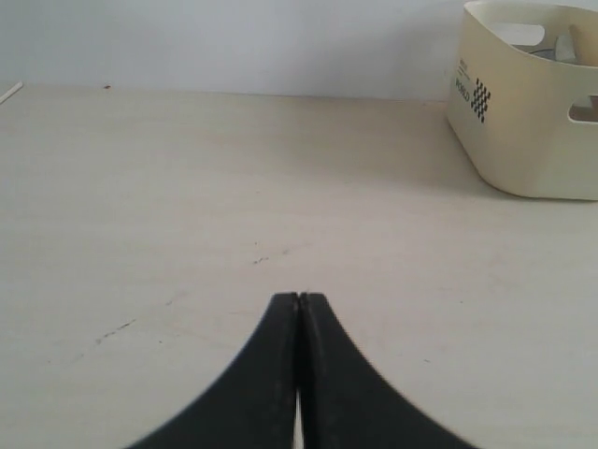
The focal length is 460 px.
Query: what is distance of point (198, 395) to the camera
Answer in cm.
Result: That's 28.4 centimetres.
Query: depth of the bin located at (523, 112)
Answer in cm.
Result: The depth is 42.4 centimetres.
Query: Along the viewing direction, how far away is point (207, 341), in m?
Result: It's about 0.316 metres away.
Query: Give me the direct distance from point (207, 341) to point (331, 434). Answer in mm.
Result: That's roughly 270 millimetres.
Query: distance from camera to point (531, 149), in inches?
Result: It's 17.1 inches away.
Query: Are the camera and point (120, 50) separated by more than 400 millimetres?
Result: Yes
